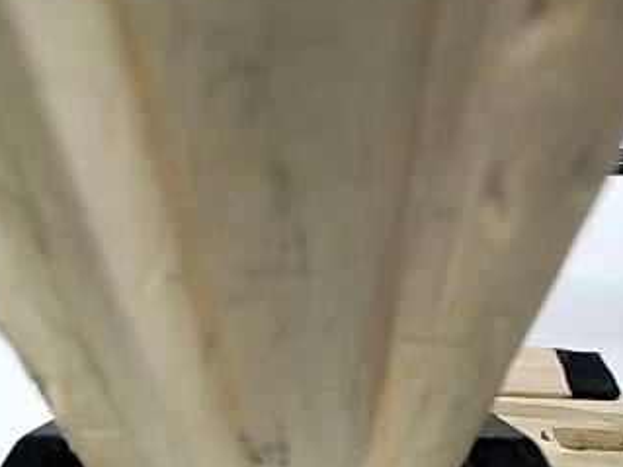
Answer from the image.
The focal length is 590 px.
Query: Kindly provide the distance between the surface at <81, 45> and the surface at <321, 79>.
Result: 0.5 in
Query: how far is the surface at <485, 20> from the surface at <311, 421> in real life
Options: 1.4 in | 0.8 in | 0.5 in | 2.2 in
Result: 1.4 in
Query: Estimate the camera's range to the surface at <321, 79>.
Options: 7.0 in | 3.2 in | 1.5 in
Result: 1.5 in
